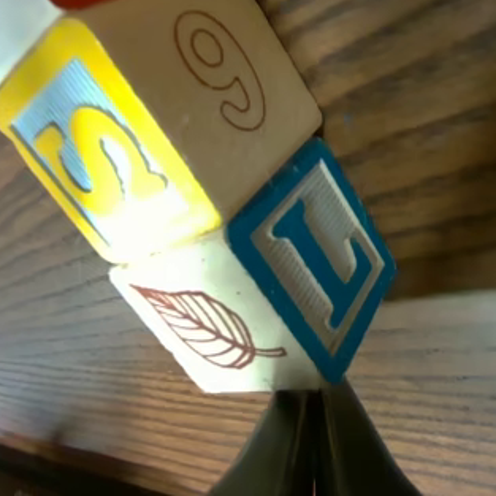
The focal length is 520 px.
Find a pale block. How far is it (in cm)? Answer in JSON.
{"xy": [154, 110], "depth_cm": 6.0}
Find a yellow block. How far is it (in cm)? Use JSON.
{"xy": [67, 108], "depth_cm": 6.4}
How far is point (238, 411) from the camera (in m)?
0.158
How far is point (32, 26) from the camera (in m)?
0.059
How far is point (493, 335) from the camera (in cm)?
9.6
